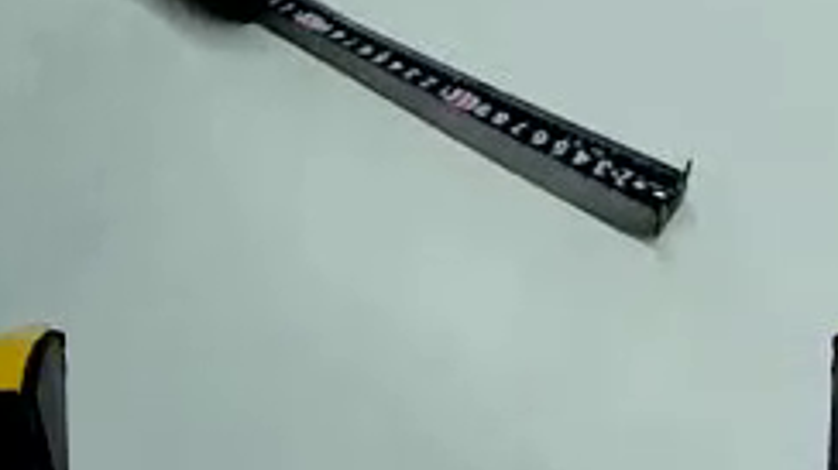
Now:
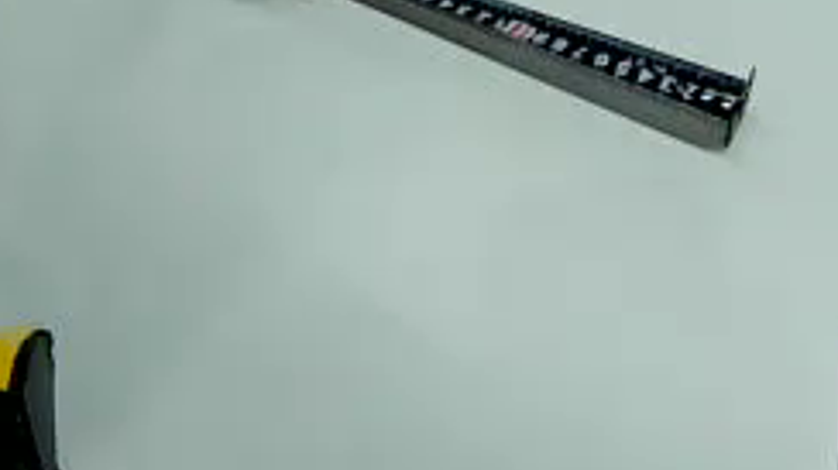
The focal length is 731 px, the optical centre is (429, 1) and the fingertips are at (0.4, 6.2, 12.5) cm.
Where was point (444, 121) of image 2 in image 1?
[385, 186]
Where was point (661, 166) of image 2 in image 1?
[592, 251]
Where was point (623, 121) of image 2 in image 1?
[557, 203]
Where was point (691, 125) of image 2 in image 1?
[624, 213]
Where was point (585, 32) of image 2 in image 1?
[527, 107]
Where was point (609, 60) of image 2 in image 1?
[547, 138]
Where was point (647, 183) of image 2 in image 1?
[577, 267]
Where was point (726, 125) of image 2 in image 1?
[658, 216]
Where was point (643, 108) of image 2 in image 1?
[577, 191]
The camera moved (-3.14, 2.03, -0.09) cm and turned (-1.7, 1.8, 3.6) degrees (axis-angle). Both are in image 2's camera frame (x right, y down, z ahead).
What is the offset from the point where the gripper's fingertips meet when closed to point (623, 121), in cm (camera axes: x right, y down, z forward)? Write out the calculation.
In image 1: (557, 203)
Lens distortion: small
Without the rotation = (557, 203) rotated by (1.7, -1.8, -3.6) degrees = (544, 171)
Disparity in x = 544 - 623 = -79 px
Pixels from centre = 544 - 429 = 115 px
Depth = (focal length * move right - pixels from centre * move ahead) / disparity = (731 * (-3.14) - 115 * (-0.09)) / (-79) = (-2295.34 - (-10.35)) / (-79) = -2284.99 / (-79) = 28.9 cm
Right of the camera ≈ 8.0 cm
Down from the camera ≈ 4.9 cm
From the fingertips = (right, down, depth) - fingertips = (8.0, 4.9, 28.9) - (0.4, 6.2, 12.5) = (7.6, -1.3, 16.4) cm
If I closed now, would that point be between the fingertips? no
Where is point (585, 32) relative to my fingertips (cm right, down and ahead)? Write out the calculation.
In image 1: (527, 107)
Lens distortion: small
Without the rotation = (527, 107) rotated by (1.7, -1.8, -3.6) degrees = (509, 79)
Disparity in x = 509 - 585 = -76 px
Pixels from centre = 509 - 429 = 80 px
Depth = (focal length * move right - pixels from centre * move ahead) / disparity = (731 * (-3.14) - 80 * (-0.09)) / (-76) = (-2295.34 - (-7.2)) / (-76) = -2288.14 / (-76) = 30.1 cm
Right of the camera = (x - centre x) * depth / focal length = (585 - 429) * 30.1 / 731 = 6.4 cm
Down from the camera = (y - centre y) * depth / focal length = (32 - 1) * 30.1 / 731 = 1.3 cm
From the fingertips = (right, down, depth) - fingertips = (6.4, 1.3, 30.1) - (0.4, 6.2, 12.5) = (6.0, -4.9, 17.6) cm
If I closed now, would that point be between the fingertips? no
